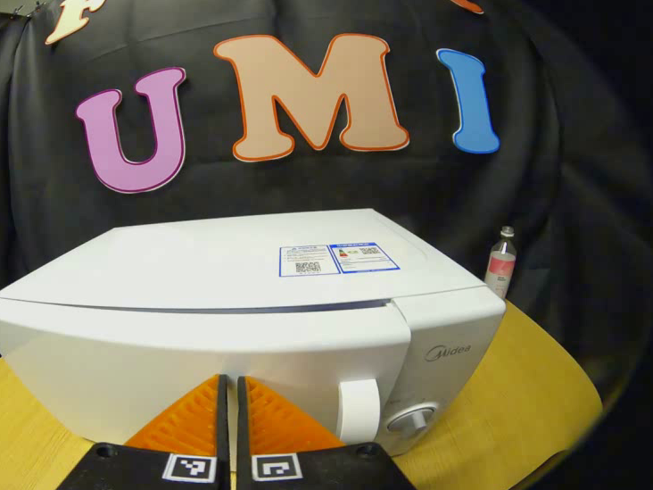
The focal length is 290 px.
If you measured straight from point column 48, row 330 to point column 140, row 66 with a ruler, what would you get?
62 cm
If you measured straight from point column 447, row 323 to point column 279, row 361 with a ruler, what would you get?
9 cm
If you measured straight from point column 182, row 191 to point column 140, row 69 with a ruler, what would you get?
34 cm
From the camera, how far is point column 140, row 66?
40 cm
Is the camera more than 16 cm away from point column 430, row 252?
yes
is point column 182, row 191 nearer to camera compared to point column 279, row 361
no
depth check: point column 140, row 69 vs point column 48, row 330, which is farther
point column 140, row 69
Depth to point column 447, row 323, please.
14 cm
